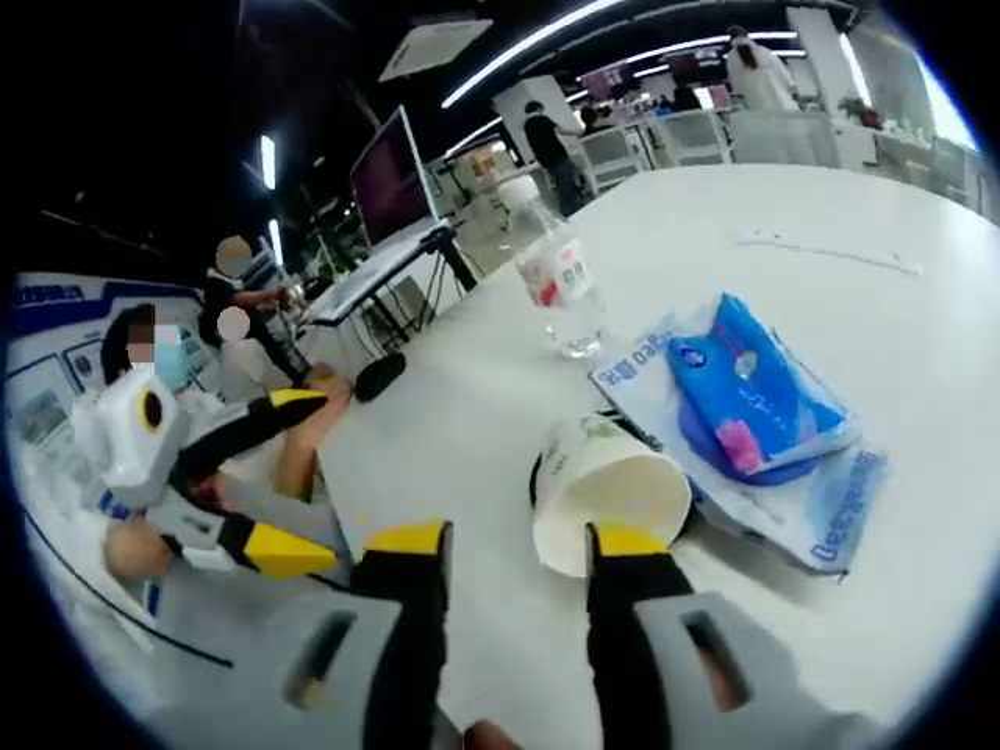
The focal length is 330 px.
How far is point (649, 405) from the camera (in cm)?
20.2
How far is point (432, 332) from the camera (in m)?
0.56
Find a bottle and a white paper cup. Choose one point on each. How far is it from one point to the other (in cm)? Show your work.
Bottle: at (550, 264), depth ≈ 25.6 cm
White paper cup: at (599, 475), depth ≈ 12.9 cm
Offset in the image plane ≈ 13.4 cm
Depth offset = 25.6 - 12.9 = 12.7 cm
Total distance = √(offset in the image plane² + depth offset²) = √(13.4² + 12.7²) = 18.5 cm
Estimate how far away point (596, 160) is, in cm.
235.7
